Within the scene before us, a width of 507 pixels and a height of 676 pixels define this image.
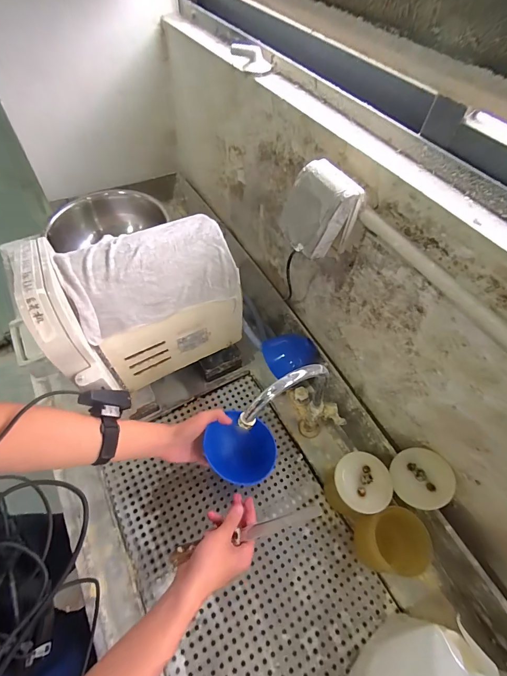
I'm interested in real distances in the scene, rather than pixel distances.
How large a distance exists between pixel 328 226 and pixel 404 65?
0.195 meters

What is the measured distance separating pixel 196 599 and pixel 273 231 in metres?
0.719

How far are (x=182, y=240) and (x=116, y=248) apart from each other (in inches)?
4.50

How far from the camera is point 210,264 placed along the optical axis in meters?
0.576

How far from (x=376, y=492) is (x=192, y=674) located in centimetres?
42.1

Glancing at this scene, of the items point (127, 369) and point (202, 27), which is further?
point (202, 27)

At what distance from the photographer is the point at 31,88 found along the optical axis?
1094 millimetres

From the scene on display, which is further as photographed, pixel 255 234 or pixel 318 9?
pixel 255 234

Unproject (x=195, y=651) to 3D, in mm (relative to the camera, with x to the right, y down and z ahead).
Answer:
(-97, 521, 514)

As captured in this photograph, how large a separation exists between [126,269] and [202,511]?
489mm

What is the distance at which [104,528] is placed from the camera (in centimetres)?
60.5

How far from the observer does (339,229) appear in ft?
1.554

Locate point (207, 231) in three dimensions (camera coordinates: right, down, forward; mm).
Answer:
(-86, -197, 587)

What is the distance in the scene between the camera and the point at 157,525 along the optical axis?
0.614 m

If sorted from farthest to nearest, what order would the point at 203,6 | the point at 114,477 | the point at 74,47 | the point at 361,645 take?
the point at 74,47 → the point at 203,6 → the point at 114,477 → the point at 361,645

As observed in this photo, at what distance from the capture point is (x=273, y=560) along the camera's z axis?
0.593 metres

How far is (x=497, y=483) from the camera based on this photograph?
49.0 cm

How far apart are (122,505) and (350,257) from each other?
657 mm

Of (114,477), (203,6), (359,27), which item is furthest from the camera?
(203,6)

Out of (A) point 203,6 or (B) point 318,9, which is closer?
(B) point 318,9

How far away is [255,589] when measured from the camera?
56.7 centimetres

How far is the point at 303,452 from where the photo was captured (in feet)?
2.312

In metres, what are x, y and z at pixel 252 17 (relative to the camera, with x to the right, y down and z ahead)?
(-0.002, -0.705, 0.709)
